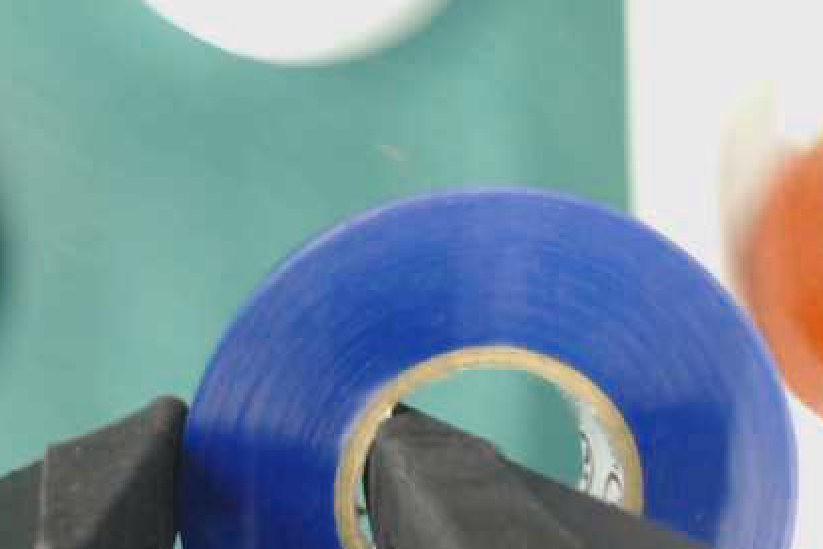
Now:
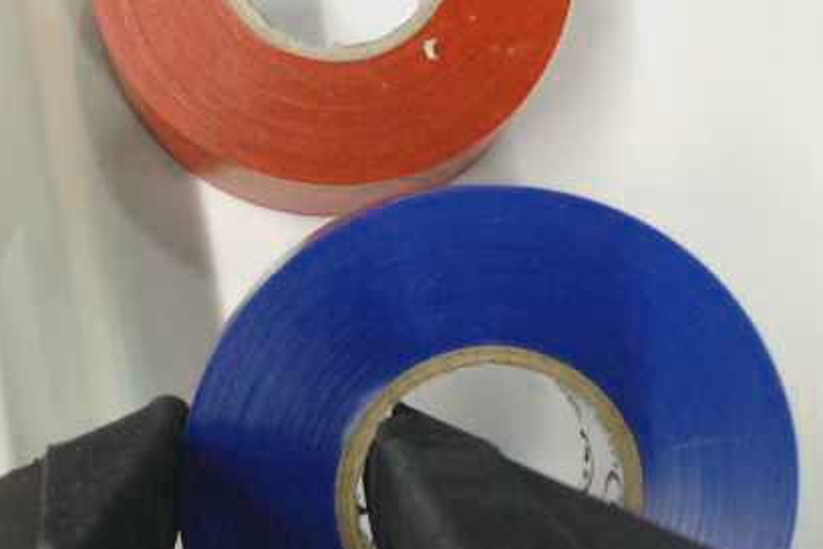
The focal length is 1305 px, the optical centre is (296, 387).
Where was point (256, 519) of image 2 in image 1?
moved
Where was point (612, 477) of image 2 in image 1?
moved
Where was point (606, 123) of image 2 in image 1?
out of view
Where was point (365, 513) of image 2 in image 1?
moved
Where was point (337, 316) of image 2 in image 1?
moved
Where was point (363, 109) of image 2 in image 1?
out of view
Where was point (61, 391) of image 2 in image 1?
out of view
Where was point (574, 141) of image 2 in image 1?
out of view
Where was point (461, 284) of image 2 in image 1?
moved
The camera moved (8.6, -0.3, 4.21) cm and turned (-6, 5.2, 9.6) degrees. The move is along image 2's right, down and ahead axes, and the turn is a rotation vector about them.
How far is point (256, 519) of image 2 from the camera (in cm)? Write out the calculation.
Same point in image 1: it moved, so can't triangulate
Depth ~ 13.9 cm
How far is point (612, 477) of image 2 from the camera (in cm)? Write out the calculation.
Same point in image 1: it moved, so can't triangulate
Depth ~ 14.7 cm
